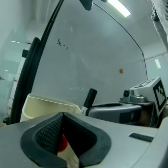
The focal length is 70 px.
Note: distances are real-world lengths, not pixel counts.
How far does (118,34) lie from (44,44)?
0.600 metres

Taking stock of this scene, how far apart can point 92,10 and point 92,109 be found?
62.0 cm

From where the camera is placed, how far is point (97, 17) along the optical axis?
403 millimetres

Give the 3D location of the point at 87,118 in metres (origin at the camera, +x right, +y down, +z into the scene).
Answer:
(0.006, 0.044, 0.091)

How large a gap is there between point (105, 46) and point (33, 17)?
10.478 feet

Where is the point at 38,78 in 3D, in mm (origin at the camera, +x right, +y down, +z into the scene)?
(-131, -13, 185)

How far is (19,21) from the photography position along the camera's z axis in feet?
3.674

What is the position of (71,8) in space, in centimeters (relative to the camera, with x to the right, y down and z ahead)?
(-3.6, -41.3, 29.1)

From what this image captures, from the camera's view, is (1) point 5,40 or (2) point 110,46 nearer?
(2) point 110,46

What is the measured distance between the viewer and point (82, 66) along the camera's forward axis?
0.283 m

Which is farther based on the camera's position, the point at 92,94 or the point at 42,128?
the point at 92,94

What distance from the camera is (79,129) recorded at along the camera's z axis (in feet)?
0.258

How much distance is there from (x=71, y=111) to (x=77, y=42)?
26.0cm

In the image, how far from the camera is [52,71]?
0.212 metres

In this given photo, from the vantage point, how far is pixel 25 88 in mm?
161

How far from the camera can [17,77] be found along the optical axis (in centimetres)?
168.8

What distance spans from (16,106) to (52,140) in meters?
0.145

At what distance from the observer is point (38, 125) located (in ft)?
0.203

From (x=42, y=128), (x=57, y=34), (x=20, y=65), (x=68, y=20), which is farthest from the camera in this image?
(x=20, y=65)

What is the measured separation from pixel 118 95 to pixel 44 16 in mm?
3206

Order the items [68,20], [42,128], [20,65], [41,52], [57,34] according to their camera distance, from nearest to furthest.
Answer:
[42,128] < [41,52] < [57,34] < [68,20] < [20,65]

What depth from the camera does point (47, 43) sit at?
0.680ft

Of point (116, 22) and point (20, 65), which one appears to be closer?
point (116, 22)
